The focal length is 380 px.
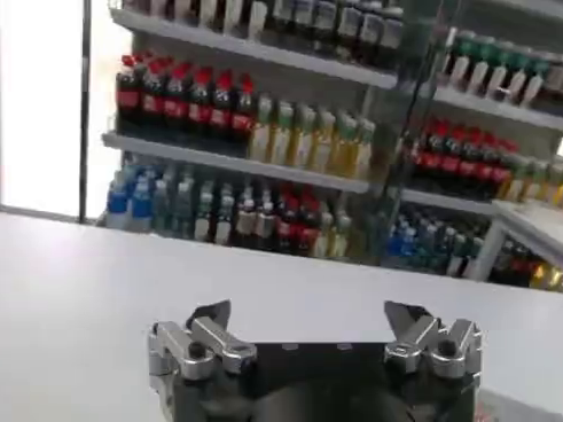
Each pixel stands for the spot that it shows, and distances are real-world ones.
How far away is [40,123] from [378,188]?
5.221ft

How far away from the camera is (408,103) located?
115.4 centimetres

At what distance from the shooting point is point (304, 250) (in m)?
1.406

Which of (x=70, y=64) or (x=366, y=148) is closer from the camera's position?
(x=366, y=148)

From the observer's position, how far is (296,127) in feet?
4.207

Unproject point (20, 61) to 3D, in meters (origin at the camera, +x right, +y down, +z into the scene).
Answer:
(-1.159, -0.664, 1.695)

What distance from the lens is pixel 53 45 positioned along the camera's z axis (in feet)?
5.517

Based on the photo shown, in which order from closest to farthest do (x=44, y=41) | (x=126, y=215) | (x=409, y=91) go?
1. (x=409, y=91)
2. (x=126, y=215)
3. (x=44, y=41)

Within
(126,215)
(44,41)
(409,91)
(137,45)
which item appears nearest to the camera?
(409,91)

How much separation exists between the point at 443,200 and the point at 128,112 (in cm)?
111.0

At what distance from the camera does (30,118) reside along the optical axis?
1.785 m

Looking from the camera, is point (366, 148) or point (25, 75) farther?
point (25, 75)

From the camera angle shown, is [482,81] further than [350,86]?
No

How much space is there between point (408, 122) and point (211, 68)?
2.424 feet

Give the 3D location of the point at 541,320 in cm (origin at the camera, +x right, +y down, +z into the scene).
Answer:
(38.2, 16.1, 54.2)

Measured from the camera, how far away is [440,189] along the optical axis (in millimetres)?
1396

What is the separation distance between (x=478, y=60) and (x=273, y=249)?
966mm

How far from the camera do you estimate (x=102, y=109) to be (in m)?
1.443

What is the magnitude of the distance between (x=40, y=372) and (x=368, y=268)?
0.429 m

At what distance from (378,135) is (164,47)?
86.6 centimetres

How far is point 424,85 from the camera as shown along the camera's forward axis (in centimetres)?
111.6

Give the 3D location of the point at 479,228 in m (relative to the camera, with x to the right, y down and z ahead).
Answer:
(0.834, 0.075, 1.568)

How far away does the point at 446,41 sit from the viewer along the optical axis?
3.494 feet
